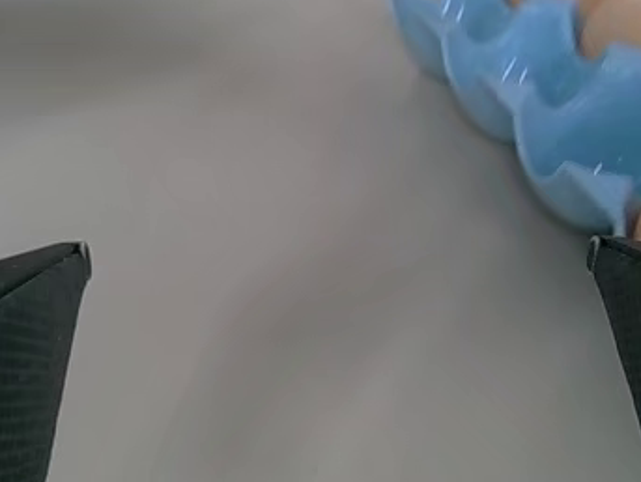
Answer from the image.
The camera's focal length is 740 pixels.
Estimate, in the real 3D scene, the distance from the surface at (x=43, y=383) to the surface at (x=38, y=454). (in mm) Approx. 8 mm.
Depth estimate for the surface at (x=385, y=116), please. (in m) Approx. 0.270 m.
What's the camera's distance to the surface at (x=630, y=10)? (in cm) Approx. 24.8 cm.
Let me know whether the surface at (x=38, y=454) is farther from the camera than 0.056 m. Yes.
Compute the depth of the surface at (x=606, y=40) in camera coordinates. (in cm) Approx. 25.1 cm.
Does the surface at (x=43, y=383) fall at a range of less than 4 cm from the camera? No.
